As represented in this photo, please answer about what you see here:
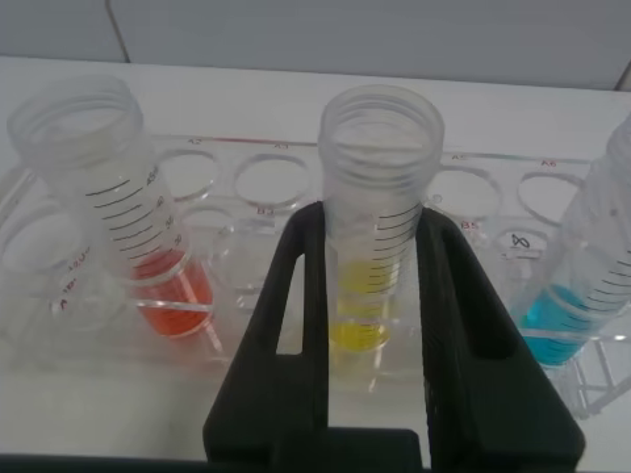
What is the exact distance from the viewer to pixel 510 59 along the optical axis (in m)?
0.322

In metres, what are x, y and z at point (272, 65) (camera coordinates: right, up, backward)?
(-0.034, 0.139, -0.350)

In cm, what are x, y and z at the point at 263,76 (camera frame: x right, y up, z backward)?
(-4.1, 12.9, -34.8)

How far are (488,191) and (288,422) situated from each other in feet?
0.750

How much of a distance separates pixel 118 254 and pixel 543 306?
138 millimetres

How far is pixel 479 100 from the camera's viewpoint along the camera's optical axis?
323mm

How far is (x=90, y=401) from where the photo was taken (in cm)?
18.9

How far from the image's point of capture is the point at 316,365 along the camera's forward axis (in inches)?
3.17

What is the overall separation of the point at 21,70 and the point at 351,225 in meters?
0.378

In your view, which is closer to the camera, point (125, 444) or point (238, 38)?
point (125, 444)

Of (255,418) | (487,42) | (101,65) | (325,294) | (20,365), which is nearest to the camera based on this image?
(255,418)

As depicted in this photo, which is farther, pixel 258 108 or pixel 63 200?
pixel 258 108

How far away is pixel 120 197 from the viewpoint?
115 millimetres

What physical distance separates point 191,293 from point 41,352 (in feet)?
0.349

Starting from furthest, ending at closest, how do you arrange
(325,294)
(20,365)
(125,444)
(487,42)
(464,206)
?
(487,42) > (464,206) > (20,365) > (125,444) > (325,294)

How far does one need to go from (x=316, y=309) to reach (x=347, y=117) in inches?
2.15

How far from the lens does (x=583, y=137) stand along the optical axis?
0.962ft

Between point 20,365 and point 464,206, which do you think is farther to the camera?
point 464,206

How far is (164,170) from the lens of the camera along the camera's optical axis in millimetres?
290

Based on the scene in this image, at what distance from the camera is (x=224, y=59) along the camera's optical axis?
35.1 centimetres

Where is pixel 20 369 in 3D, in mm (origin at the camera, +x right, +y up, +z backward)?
(-137, -62, -202)

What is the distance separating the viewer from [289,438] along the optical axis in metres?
0.063

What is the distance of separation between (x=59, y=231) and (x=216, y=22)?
191 mm
